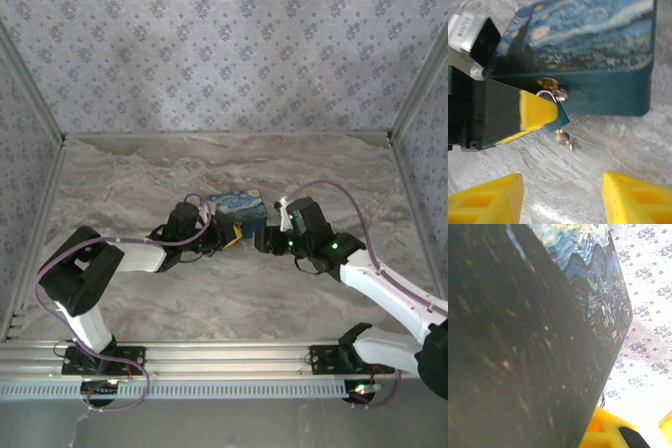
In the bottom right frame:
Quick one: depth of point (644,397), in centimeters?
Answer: approx. 63.6 cm
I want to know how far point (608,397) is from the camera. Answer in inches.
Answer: approx. 27.0 in
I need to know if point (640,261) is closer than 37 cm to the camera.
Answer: no
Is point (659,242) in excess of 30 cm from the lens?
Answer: yes
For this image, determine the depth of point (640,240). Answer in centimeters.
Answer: approx. 59.5 cm
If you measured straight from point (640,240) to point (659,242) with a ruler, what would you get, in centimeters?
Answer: approx. 5.4 cm
